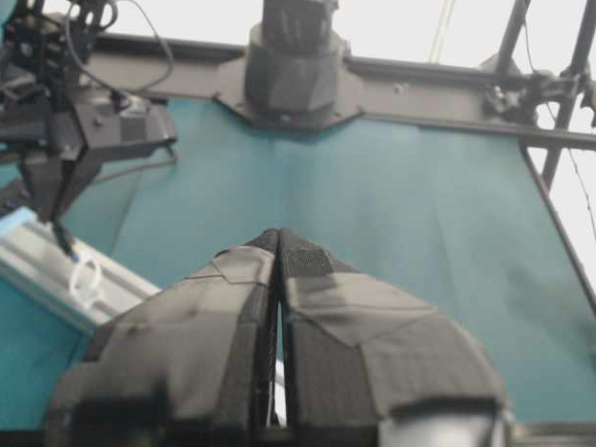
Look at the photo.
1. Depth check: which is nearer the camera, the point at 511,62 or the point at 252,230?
the point at 252,230
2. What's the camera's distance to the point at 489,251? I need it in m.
0.650m
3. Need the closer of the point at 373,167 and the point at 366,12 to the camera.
the point at 373,167
